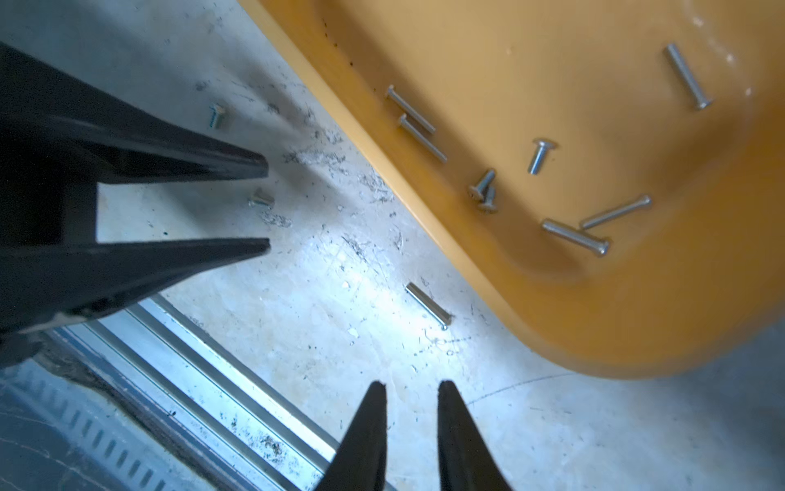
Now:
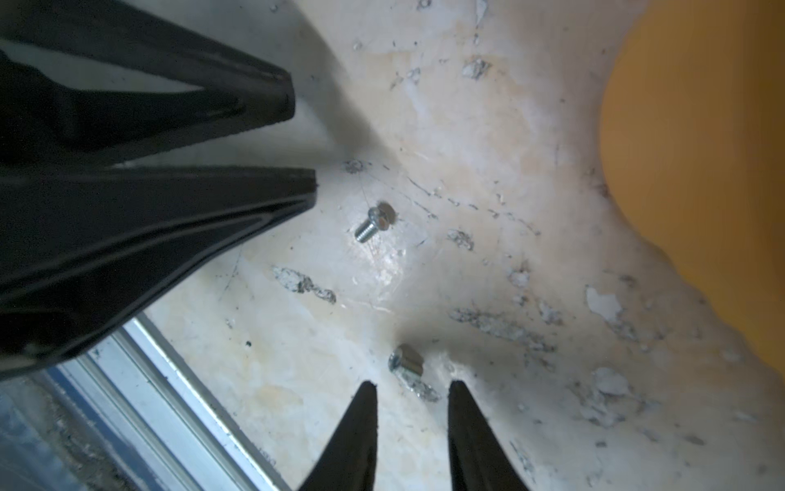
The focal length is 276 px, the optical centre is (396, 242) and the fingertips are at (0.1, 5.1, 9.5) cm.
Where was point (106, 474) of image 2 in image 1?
[80, 371]
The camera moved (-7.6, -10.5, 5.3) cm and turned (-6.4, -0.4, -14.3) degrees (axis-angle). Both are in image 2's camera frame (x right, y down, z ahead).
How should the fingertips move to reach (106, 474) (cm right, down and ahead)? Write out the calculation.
Match in image 1: (80, 371)
Lens distortion: small
Corrected for the turn = (80, 371) rotated by (6.4, 0.4, 14.3) degrees = (76, 257)
Disparity in y = 257 - 474 = -217 px
Pixels from centre = 257 - 242 = 15 px
Depth = (focal length · move down - pixels from centre · move ahead) / disparity = (276 · (-10.5) - 15 · 5.3) / (-217) = (-2898 - 79.5) / (-217) = -2977.5 / (-217) = 13.7 cm
Right of the camera ≈ -14.5 cm
Down from the camera ≈ 10.8 cm
From the fingertips = (right, down, depth) - fingertips = (-14.5, 10.8, 13.7) - (0.1, 5.1, 9.5) = (-14.6, 5.7, 4.2) cm
Between the fingers? no
